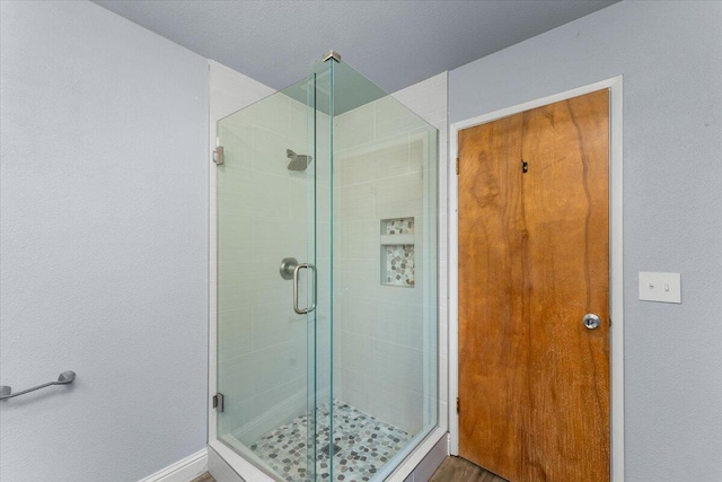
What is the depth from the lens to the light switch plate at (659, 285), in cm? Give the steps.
Opposite edges: (638, 287), (681, 287)
Real span across the view ≈ 17.2 cm
Span in the image = 681 − 638 = 43 px
Focal length ≈ 310 px
Distance from the camera = focal length × real span ÷ span in the image = 310 × 17.2 ÷ 43 = 124.0 cm
